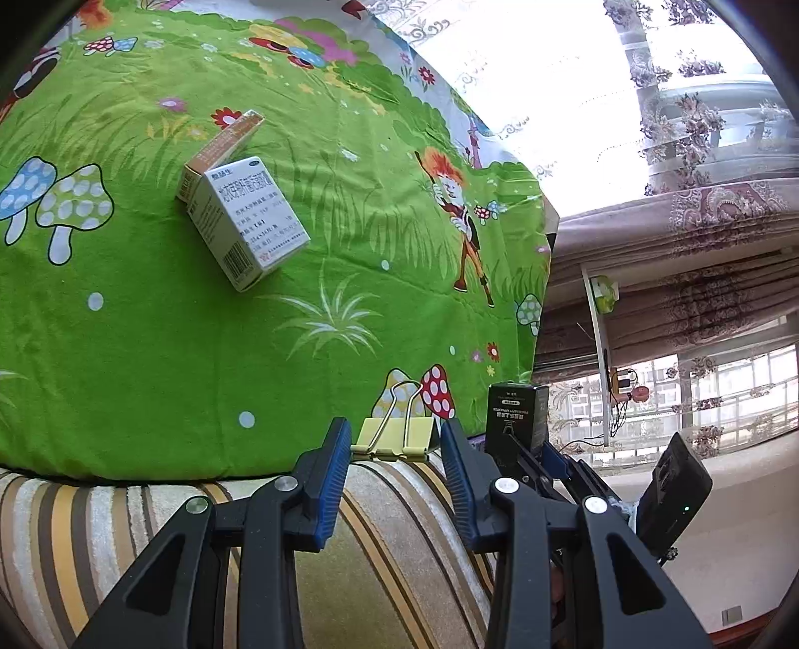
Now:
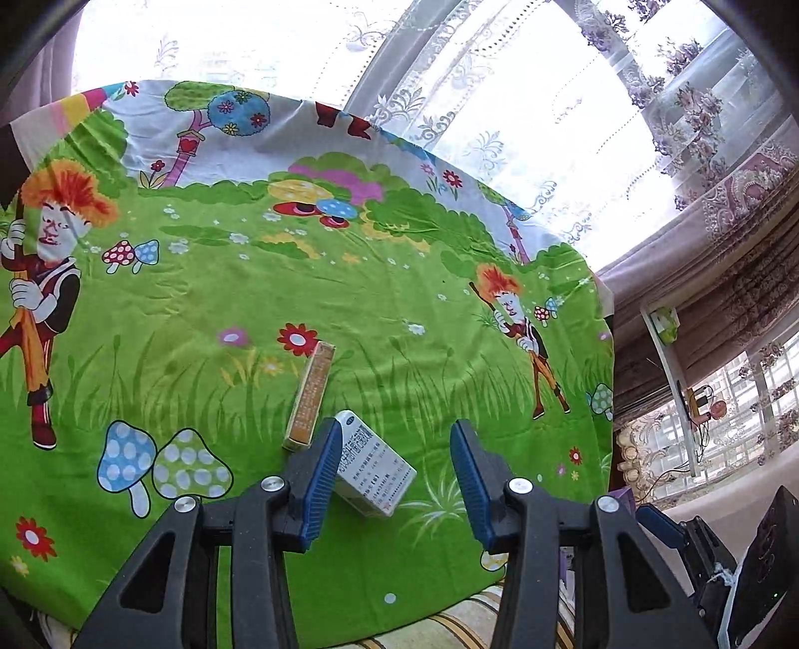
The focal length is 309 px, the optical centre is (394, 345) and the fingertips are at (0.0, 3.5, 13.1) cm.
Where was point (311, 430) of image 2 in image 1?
[211, 165]
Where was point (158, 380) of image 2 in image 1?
[87, 125]
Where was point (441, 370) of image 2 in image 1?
[365, 196]
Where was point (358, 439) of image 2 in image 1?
[255, 180]
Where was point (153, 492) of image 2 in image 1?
[31, 220]
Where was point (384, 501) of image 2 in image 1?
[262, 250]
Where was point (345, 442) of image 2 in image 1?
[241, 177]
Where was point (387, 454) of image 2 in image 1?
[282, 207]
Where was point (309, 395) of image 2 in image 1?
[223, 139]
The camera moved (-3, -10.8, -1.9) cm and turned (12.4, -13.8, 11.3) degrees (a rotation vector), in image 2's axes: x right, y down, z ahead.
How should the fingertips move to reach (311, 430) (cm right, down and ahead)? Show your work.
Match in image 1: (211, 165)
Lens distortion: too large to triangulate
Depth by eye ≈ 19.1 cm
Right of the camera ≈ -5.4 cm
Down from the camera ≈ 5.6 cm
Offset = (right, down, depth) - fingertips = (-5.4, 5.6, 19.1) - (0.0, 3.5, 13.1) = (-5.4, 2.1, 6.0) cm
Would the fingertips close on that exact spot? no
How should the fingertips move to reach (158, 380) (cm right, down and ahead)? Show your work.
Match in image 1: (87, 125)
Lens distortion: too large to triangulate
Depth by eye ≈ 17.5 cm
Right of the camera ≈ -17.1 cm
Down from the camera ≈ 2.5 cm
Offset = (right, down, depth) - fingertips = (-17.1, 2.5, 17.5) - (0.0, 3.5, 13.1) = (-17.1, -1.0, 4.4) cm
Would the fingertips close on that exact spot? no
